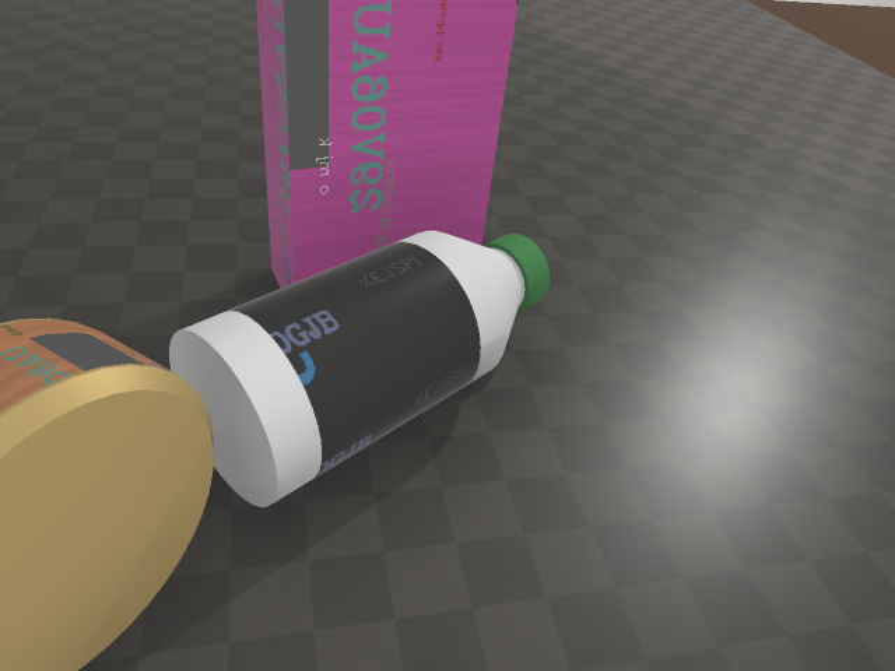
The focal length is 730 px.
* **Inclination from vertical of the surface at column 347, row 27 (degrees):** 0
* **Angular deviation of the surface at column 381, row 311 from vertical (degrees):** 64
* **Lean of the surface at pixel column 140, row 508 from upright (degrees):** 0
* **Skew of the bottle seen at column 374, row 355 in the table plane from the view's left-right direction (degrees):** 45
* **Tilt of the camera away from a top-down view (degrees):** 52
